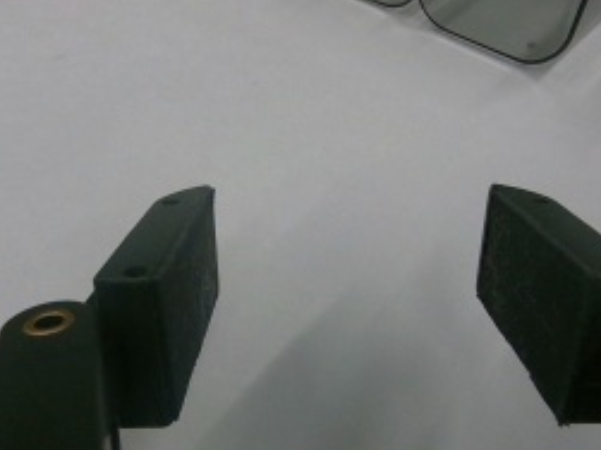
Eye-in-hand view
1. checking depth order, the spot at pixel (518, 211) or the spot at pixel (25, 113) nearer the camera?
spot at pixel (518, 211)
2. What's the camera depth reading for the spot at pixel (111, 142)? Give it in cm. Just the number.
17.1
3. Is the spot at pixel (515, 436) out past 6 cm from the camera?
yes
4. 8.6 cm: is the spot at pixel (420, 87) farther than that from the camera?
yes
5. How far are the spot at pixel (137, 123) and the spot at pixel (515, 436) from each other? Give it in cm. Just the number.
14.5
